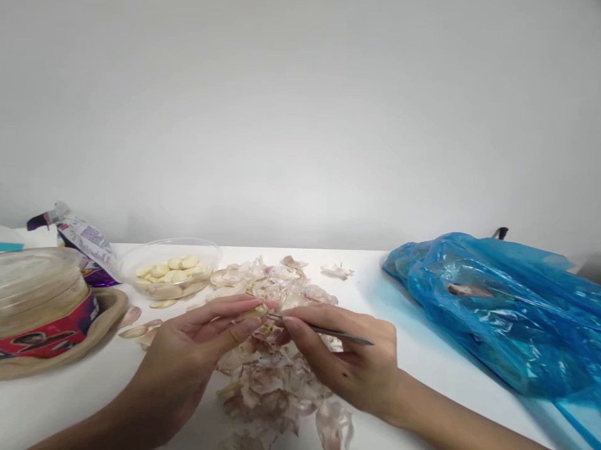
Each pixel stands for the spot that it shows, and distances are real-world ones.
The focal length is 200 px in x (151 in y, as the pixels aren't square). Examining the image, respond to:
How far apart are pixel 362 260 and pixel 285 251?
0.179m

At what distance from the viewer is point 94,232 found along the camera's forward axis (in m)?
0.292

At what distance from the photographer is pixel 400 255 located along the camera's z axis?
40.3 cm

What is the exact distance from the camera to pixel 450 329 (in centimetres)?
27.4

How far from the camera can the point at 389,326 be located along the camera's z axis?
5.89 inches

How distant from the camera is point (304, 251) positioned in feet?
1.554

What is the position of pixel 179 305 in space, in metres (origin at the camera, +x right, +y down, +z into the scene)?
(-0.170, 0.151, 0.267)

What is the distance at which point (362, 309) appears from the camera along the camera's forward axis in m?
0.317

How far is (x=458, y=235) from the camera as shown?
0.408 m

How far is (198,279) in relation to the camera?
10.58 inches

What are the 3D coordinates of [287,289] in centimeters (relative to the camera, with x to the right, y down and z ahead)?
(-2.2, 13.4, 30.6)

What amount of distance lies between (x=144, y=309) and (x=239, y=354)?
0.509 feet

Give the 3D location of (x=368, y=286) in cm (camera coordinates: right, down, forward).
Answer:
(12.5, 15.3, 37.7)

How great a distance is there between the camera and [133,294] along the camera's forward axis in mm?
273
